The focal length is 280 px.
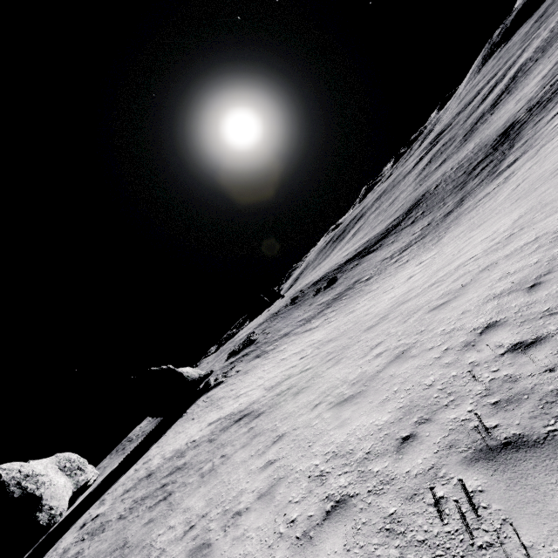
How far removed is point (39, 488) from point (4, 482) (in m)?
2.33

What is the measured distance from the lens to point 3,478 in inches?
823

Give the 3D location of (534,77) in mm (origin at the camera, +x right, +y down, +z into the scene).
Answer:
(38723, -30543, 42219)

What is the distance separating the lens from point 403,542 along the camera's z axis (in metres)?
2.97

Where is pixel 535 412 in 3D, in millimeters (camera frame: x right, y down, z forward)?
(3023, 1576, 3285)

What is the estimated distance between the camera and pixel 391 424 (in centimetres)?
476

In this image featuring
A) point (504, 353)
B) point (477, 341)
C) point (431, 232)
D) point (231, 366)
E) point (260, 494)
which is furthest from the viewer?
point (231, 366)

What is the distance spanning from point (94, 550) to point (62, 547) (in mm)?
6612

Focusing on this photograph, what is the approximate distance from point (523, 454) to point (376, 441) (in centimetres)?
211

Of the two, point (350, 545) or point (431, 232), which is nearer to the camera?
point (350, 545)

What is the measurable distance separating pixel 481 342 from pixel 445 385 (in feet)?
3.89

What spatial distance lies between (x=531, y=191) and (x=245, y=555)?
18.8 m

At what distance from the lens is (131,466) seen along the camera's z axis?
67.4ft

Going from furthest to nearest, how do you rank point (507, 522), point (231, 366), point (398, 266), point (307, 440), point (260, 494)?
point (231, 366) → point (398, 266) → point (307, 440) → point (260, 494) → point (507, 522)

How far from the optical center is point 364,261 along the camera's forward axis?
39812 millimetres

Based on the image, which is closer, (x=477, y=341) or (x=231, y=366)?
(x=477, y=341)

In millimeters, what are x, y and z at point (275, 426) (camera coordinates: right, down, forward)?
(-97, 4718, 8906)

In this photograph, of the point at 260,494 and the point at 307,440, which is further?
the point at 307,440

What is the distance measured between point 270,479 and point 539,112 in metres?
41.2

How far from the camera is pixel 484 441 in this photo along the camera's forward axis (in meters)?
3.38

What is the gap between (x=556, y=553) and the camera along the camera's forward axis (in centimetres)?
217

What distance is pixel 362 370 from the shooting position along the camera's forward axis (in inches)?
314

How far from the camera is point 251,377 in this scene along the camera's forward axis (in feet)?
72.7
